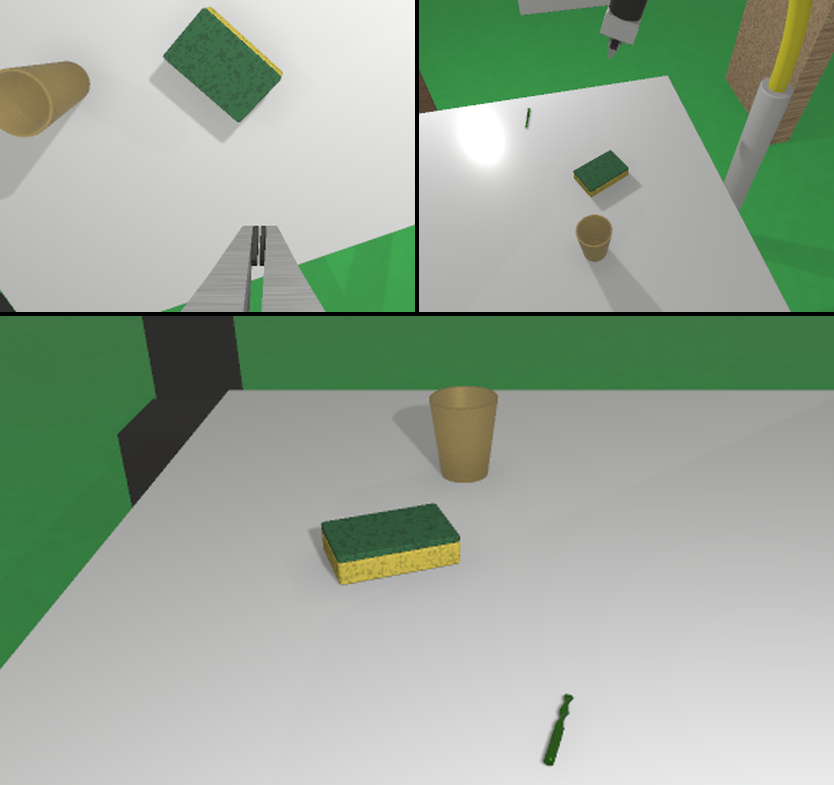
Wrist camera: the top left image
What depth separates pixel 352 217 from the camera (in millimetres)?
451

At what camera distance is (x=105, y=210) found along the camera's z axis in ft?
1.74

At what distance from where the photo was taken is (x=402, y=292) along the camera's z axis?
1441mm

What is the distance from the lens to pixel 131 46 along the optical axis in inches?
16.90
